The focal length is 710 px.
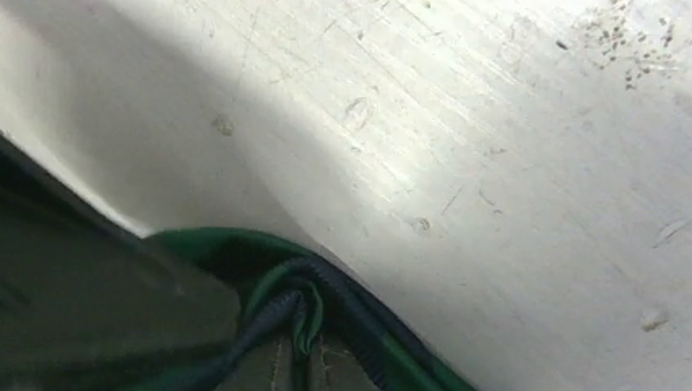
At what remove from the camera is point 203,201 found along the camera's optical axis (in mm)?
153

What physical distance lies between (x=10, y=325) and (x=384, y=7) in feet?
0.234

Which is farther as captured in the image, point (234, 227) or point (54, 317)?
point (234, 227)

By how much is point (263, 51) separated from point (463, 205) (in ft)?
0.136

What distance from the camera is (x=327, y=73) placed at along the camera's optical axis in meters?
0.113

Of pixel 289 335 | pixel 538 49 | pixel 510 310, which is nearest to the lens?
pixel 538 49

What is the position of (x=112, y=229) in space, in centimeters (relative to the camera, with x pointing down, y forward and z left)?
(0.6, 12.1, 4.1)

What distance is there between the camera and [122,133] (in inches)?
6.17

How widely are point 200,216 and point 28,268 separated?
5.1 cm

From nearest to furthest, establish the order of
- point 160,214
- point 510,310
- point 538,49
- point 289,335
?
point 538,49
point 510,310
point 289,335
point 160,214

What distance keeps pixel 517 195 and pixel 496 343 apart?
3.2 centimetres

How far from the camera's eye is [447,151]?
0.107m

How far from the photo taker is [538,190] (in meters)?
0.101

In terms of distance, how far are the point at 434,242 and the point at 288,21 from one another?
0.140 feet

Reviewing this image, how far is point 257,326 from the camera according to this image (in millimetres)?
131

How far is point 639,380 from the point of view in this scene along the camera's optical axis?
109mm

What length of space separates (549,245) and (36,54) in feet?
0.398

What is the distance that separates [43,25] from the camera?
152 millimetres

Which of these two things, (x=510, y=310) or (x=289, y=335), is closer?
(x=510, y=310)

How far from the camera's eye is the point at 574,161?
0.096 m

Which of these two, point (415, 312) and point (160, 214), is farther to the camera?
point (160, 214)

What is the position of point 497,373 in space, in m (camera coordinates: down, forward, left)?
(0.032, 0.127, -0.027)

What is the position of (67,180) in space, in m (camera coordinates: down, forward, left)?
(-0.004, 0.185, 0.074)
